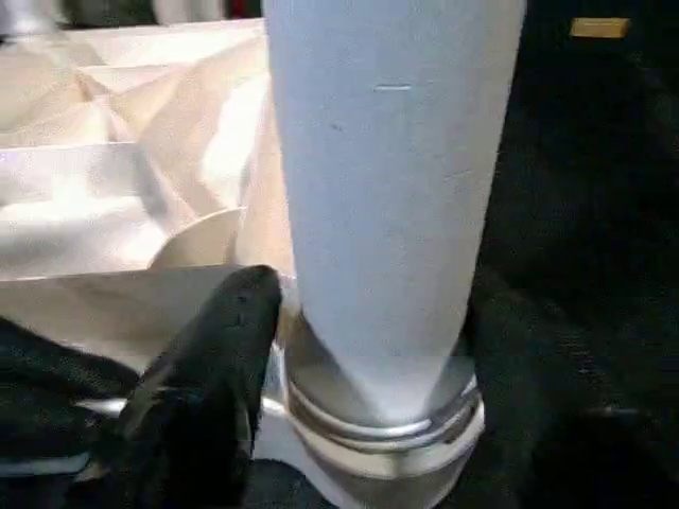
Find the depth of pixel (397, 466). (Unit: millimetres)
About 96 mm
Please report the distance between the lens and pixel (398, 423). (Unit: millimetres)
About 93 mm
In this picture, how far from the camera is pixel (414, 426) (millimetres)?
About 94 mm
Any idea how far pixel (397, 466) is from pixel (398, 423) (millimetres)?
About 12 mm
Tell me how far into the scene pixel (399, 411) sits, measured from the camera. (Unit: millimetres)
About 92 mm
